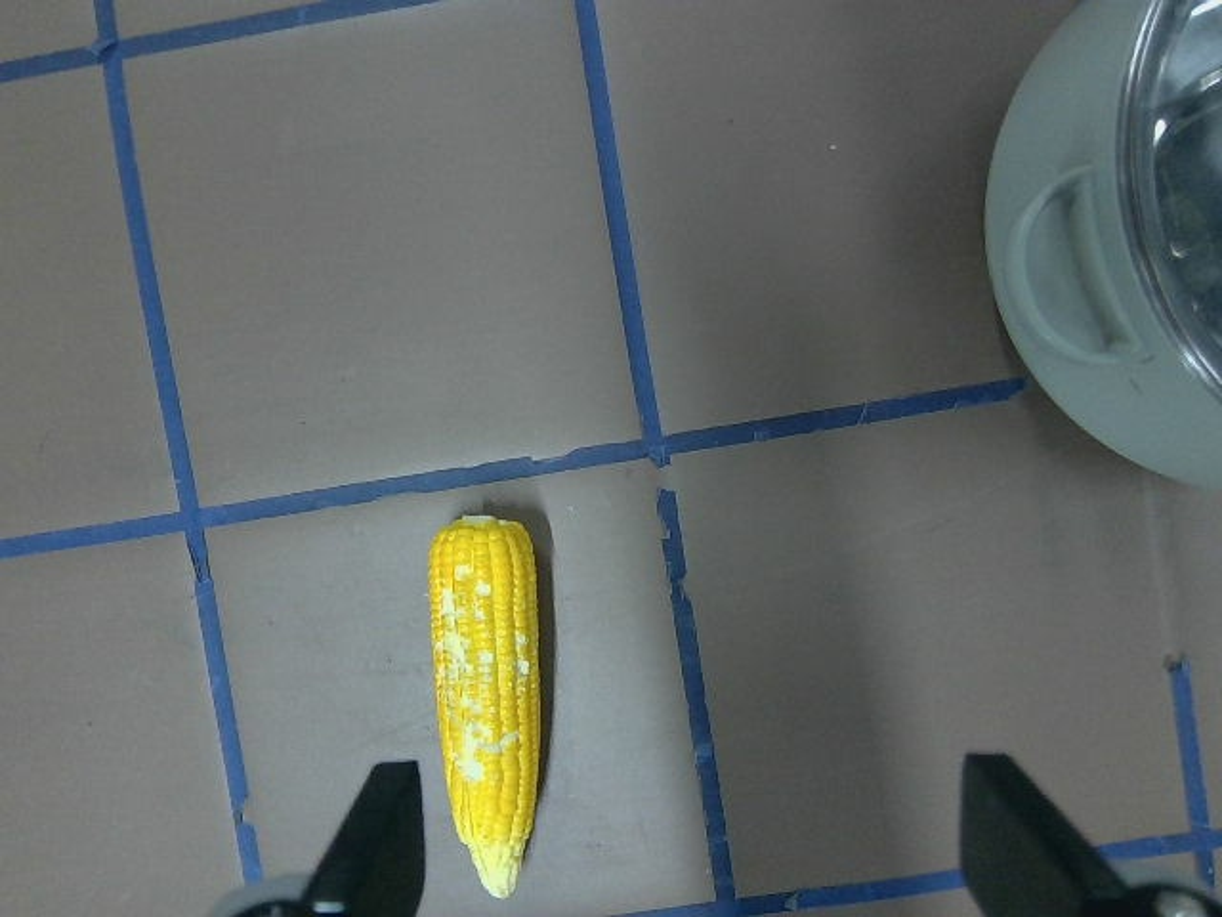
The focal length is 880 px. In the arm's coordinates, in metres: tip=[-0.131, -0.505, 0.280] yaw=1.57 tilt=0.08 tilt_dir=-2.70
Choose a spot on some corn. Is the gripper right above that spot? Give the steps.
Corn: pixel (482, 558)
Where the gripper would land: (660, 555)
Error right in the picture: about -0.082 m
Error up in the picture: about 0.006 m
Picture right, in the arm's axes = (cos(yaw), sin(yaw)) = (cos(1.57), sin(1.57)) = (0.001, 1.000)
Picture up, in the arm's axes = (-sin(yaw), cos(yaw)) = (-1.000, 0.001)
Move = error right * picture right + error up * picture up = -0.082 * (0.001, 1.000) + 0.006 * (-1.000, 0.001) = (-0.006, -0.082) m
Target = tip + move = (-0.131, -0.505) + (-0.006, -0.082) = (-0.137, -0.587) m
Length of the move = sqrt((-0.006)^2 + (-0.082)^2) = 0.082 m
Lined up (within 0.02 m)? 0.082 >= 0.02, so no
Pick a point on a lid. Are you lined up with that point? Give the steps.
Lid: pixel (1159, 85)
Where the gripper would land: (660, 555)
Error right in the picture: about 0.170 m
Error up in the picture: about 0.181 m
Picture right, in the arm's axes = (cos(yaw), sin(yaw)) = (cos(1.57), sin(1.57)) = (0.001, 1.000)
Picture up, in the arm's axes = (-sin(yaw), cos(yaw)) = (-1.000, 0.001)
Move = error right * picture right + error up * picture up = 0.170 * (0.001, 1.000) + 0.181 * (-1.000, 0.001) = (-0.181, 0.170) m
Target = tip + move = (-0.131, -0.505) + (-0.181, 0.170) = (-0.312, -0.335) m
Length of the move = sqrt((-0.181)^2 + 0.170^2) = 0.248 m
Lined up (within 0.02 m)? 0.248 >= 0.02, so no
